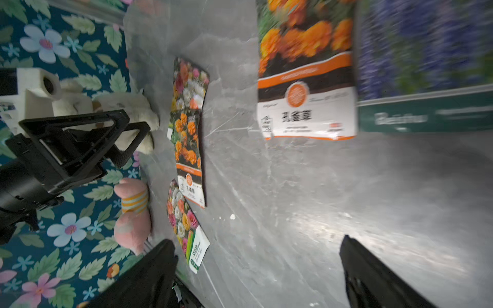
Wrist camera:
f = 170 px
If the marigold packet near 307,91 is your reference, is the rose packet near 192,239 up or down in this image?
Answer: down
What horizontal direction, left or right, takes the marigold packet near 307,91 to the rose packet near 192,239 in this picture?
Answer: left
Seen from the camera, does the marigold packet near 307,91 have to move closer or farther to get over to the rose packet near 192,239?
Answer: farther
